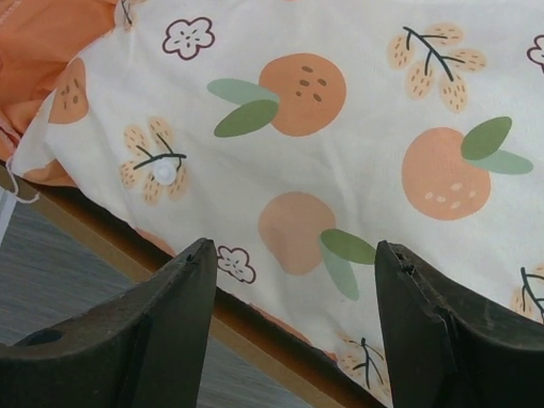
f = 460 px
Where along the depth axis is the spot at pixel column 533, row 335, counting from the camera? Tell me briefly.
Approximately 7.0 centimetres.

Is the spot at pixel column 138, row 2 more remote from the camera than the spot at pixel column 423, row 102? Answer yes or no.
yes

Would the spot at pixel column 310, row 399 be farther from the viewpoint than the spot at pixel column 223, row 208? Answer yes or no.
yes

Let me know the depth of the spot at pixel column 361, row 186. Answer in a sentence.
It's about 18.3 centimetres away.

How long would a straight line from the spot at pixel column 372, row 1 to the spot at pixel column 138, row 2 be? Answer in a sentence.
My estimate is 11.2 centimetres.

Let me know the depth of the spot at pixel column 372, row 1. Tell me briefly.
Around 18.4 centimetres.

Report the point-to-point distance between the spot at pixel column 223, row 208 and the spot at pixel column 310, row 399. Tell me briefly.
approx 11.2 centimetres

